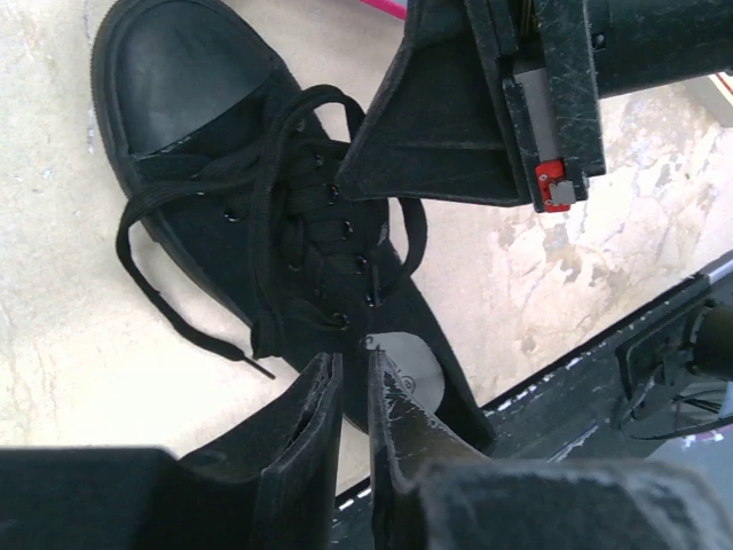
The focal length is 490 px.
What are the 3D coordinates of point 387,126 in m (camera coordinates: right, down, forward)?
(0.008, -0.051, 0.171)

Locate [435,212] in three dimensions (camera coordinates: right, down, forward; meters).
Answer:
(0.042, -0.037, 0.294)

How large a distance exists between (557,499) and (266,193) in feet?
0.573

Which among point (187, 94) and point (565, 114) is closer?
point (565, 114)

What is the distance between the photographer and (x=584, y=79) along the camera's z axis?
0.381ft

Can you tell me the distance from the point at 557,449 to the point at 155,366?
11.40 inches

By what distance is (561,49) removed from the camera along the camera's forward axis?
11.2 cm

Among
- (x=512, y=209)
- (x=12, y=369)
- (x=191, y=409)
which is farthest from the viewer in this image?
(x=512, y=209)

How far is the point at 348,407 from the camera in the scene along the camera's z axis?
0.132 m

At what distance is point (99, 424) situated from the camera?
0.745ft

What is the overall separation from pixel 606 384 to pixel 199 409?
0.305m

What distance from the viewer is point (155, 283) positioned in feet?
0.756

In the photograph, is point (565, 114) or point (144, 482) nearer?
point (144, 482)

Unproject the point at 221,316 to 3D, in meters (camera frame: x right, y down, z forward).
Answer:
(-0.072, 0.021, 0.246)

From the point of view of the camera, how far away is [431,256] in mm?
297

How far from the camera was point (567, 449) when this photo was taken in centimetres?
36.7

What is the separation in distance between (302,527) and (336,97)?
0.187 m

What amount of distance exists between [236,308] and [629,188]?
0.309 m

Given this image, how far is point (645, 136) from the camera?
37.0 centimetres

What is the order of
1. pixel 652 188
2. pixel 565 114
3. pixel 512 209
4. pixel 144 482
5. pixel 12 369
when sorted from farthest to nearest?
pixel 652 188 → pixel 512 209 → pixel 12 369 → pixel 565 114 → pixel 144 482

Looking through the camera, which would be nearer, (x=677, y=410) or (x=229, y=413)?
(x=229, y=413)

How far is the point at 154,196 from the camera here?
0.641 feet

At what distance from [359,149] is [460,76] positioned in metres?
0.049
